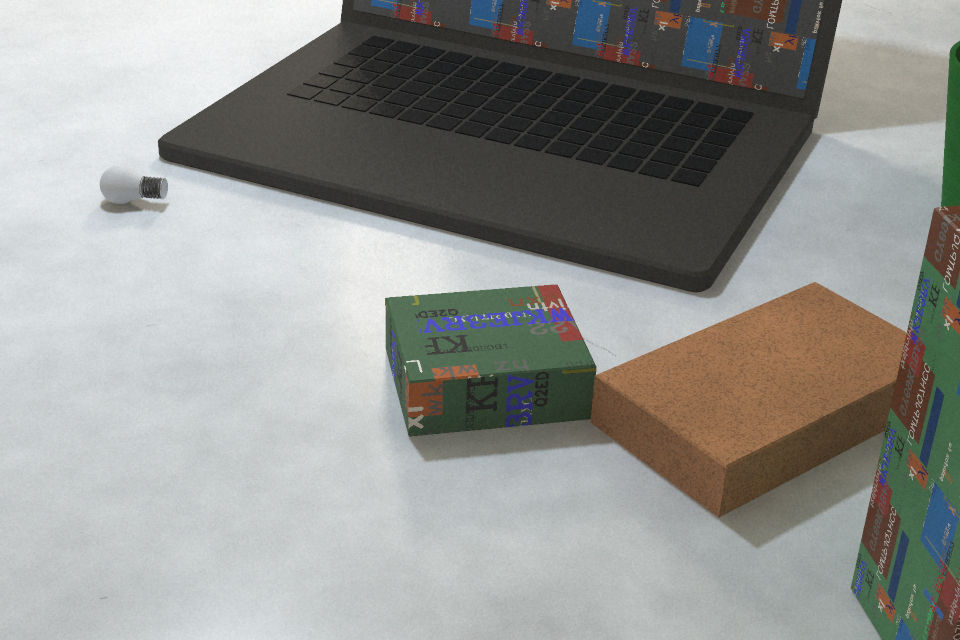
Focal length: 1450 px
Depth to the box at (487, 359), please. [meters] Round it. Leave out the unit.
0.62
What's the as-the-crow-flies distance from the bulb at (130, 185) to point (500, 389) in meters? Round it. Leave out the unit.
0.27
What distance separates the bulb at (130, 185) from the camera in meters? Round it. Leave out the unit.
0.78
Which is at less depth: the laptop at (539, 122) or point (500, 389)?
point (500, 389)
which is deeper point (900, 393) or point (621, 77)
point (621, 77)
Guess how far point (492, 219) is from the lens. [meters] Round it. Leave out the unit.
0.76
